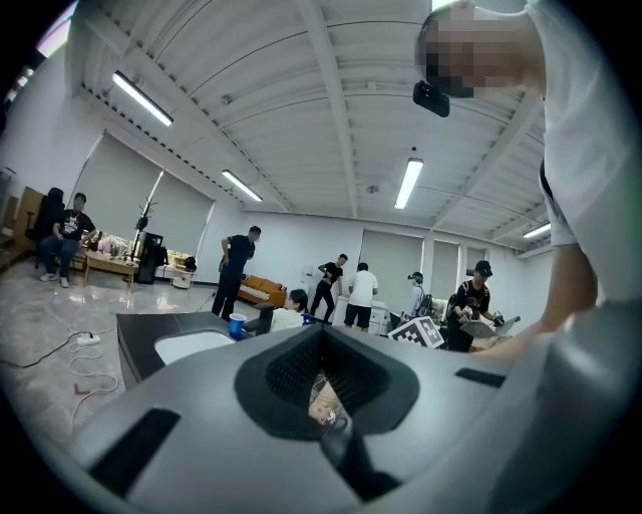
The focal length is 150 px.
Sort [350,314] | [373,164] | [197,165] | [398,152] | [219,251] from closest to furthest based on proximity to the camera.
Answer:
[398,152] < [373,164] < [350,314] < [197,165] < [219,251]

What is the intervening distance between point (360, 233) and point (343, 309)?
2.00 metres

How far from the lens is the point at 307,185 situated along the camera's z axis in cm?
309.0

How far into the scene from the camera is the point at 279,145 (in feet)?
6.75

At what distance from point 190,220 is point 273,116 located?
11.673 feet

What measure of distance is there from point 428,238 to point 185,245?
6.44m

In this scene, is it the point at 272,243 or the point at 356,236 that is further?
the point at 272,243

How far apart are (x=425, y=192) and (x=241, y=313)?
4309 mm

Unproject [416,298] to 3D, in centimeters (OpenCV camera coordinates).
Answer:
(157.8, 74.2, 217.1)

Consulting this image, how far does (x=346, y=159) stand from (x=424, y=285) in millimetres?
3209

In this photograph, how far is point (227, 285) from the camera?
1.90 meters

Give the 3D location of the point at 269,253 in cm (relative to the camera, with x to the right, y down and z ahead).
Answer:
(-147.2, 0.7, 428.0)

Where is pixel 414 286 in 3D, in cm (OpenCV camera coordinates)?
(167.6, 59.1, 239.2)

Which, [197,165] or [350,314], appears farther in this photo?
[197,165]

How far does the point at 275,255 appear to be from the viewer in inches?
166.30

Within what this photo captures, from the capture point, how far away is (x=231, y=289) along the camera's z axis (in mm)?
1939

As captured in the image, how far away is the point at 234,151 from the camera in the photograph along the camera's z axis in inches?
84.32

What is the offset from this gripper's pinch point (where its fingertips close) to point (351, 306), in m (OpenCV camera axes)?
(0.534, 0.864, 2.373)

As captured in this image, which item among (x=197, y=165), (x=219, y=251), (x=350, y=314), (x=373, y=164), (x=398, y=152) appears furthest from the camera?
(x=219, y=251)

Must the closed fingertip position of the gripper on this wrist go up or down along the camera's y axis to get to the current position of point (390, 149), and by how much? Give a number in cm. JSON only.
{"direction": "up", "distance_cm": 147.5}

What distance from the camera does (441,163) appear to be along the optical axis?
5.285ft

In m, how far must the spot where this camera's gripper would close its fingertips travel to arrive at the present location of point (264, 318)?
0.54

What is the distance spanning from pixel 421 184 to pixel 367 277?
6.166ft

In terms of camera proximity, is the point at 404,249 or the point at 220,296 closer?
the point at 220,296

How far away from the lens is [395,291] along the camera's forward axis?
11.008 feet

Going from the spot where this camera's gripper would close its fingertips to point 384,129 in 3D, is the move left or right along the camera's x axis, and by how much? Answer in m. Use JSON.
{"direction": "right", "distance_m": 0.776}

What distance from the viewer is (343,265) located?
375.4cm
